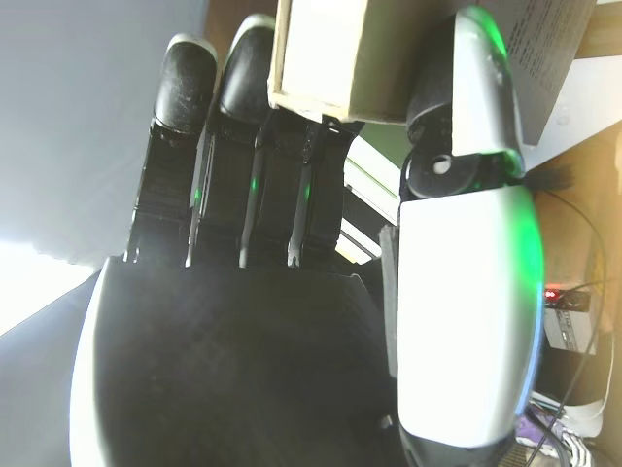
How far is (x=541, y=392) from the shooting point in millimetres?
905

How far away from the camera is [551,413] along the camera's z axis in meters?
0.93

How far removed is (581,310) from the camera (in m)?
0.68

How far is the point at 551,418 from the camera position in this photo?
940mm

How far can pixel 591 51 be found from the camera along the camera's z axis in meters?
0.36

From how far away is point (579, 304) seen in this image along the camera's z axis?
27.15 inches
